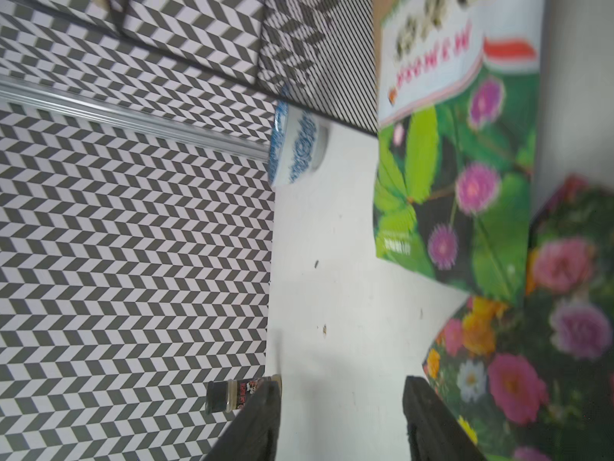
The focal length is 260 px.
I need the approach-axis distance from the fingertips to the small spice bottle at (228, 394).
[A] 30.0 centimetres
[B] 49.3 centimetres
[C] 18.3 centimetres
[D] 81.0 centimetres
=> [C] 18.3 centimetres
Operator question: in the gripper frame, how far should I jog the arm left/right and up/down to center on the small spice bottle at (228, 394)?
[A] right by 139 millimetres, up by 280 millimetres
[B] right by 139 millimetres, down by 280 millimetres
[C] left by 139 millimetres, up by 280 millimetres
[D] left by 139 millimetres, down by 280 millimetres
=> [D] left by 139 millimetres, down by 280 millimetres
